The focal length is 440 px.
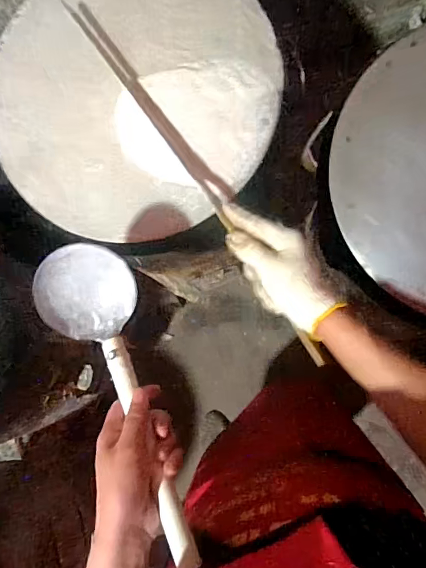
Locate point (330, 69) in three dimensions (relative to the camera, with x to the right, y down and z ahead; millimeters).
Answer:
(360, -637, 1464)

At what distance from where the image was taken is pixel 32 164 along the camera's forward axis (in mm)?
594

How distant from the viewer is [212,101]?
1.903 feet

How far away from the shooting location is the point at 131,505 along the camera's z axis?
326 mm

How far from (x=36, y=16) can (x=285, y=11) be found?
0.91 m

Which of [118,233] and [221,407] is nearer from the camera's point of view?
[118,233]

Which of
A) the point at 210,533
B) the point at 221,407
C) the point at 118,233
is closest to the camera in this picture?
the point at 210,533

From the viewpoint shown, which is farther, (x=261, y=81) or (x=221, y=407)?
(x=221, y=407)

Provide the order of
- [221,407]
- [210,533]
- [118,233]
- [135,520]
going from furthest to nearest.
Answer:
[221,407]
[118,233]
[210,533]
[135,520]

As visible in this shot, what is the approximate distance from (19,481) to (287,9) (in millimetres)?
1381

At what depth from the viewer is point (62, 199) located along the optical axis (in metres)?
0.58

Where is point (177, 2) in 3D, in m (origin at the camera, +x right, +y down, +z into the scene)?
(-0.045, -0.341, 0.603)

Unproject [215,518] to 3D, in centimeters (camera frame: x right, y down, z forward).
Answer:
(0.3, 24.3, 42.0)

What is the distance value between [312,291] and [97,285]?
21.6 cm

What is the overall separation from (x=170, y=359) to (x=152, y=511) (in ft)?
3.34

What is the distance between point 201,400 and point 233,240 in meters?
0.95

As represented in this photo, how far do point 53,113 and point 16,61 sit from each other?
8.2 centimetres

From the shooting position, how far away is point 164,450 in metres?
0.36

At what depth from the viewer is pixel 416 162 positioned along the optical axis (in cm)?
55.3

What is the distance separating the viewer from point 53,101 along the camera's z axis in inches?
23.66

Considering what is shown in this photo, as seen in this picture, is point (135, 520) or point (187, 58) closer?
point (135, 520)

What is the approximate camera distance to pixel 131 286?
444mm

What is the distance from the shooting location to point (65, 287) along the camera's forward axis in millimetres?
442
